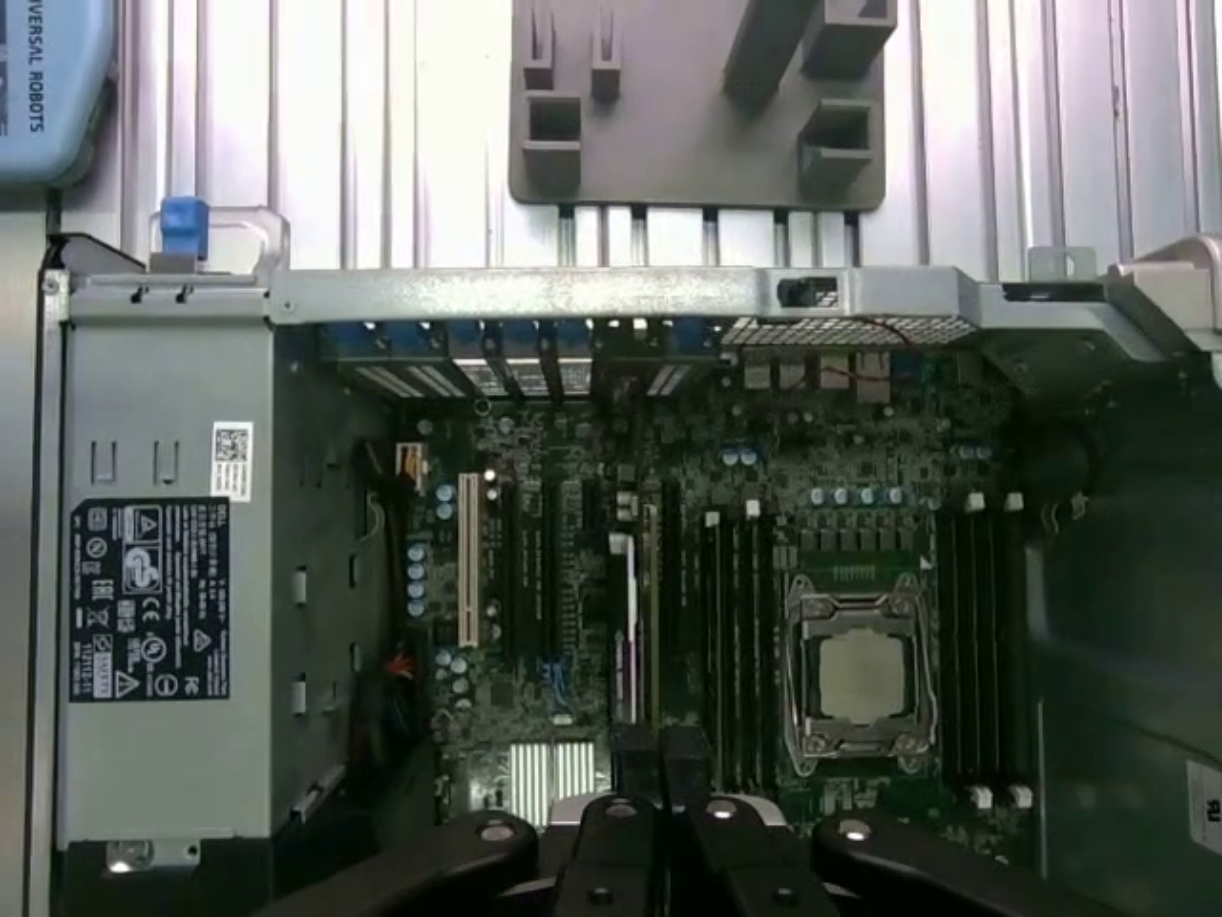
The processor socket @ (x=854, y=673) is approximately 8 cm in width.
